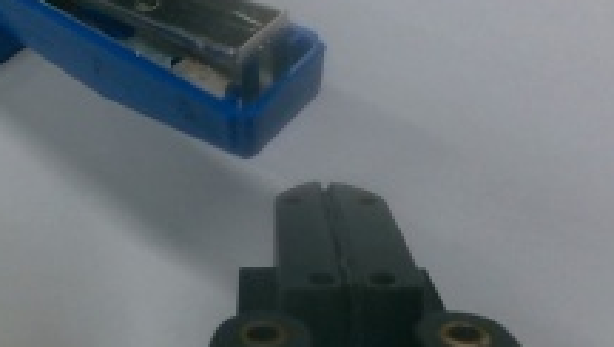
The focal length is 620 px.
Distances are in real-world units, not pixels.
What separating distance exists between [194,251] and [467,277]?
5.9 centimetres

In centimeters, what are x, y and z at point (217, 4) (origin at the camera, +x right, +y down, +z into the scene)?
(-1.5, -2.8, 10.4)

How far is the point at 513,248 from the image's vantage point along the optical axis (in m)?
0.14

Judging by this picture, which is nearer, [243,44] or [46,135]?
[243,44]

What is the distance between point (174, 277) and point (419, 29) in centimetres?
10.2

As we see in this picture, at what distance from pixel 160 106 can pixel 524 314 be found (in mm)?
86

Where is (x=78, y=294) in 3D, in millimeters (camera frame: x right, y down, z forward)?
(-46, 24, 122)

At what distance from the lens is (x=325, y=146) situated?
0.15 metres

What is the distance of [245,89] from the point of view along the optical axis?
9.9 cm

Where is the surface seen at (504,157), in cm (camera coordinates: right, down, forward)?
(4.9, -0.4, 15.7)

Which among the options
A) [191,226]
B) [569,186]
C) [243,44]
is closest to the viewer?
[243,44]

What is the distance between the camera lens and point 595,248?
0.14 meters

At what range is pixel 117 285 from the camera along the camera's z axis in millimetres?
124

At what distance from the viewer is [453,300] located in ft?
0.43

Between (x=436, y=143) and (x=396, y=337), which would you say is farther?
(x=436, y=143)

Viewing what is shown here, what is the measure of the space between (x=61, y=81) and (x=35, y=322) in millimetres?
64

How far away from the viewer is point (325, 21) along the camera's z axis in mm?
179

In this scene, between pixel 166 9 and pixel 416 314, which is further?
pixel 166 9

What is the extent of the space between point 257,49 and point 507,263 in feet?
0.25

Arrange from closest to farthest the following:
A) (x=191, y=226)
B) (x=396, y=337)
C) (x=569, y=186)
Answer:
(x=396, y=337), (x=191, y=226), (x=569, y=186)

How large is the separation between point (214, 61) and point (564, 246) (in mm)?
92

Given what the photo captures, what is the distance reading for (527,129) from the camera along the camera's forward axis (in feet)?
0.54

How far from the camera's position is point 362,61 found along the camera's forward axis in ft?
0.56
